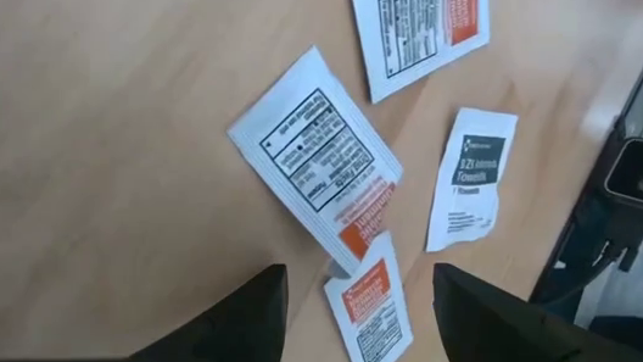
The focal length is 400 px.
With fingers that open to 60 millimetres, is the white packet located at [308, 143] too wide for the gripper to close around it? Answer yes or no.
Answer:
no
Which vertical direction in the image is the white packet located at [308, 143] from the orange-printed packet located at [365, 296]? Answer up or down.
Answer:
up
